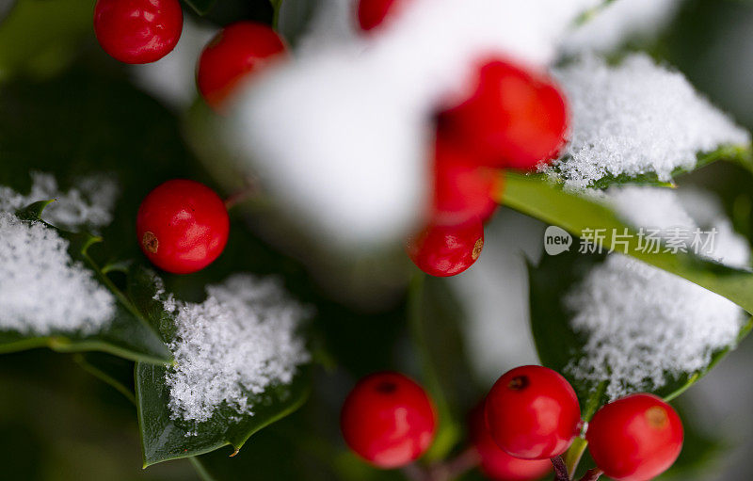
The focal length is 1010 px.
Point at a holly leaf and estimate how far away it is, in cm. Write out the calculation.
Pixel: (224, 418)
Opposite edges: (128, 290), (247, 439)
Apparent size = √((247 - 128)² + (439 - 290)²) = 191 px
True size ≈ 1.7 cm
Distance = focal length · true size / apparent size = 1010 · 1.7 / 191 = 9.0 cm
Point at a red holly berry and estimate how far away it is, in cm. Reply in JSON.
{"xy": [508, 118], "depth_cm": 7.3}
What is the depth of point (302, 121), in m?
0.079
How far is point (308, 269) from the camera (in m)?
0.108
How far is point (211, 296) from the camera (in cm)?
9.5
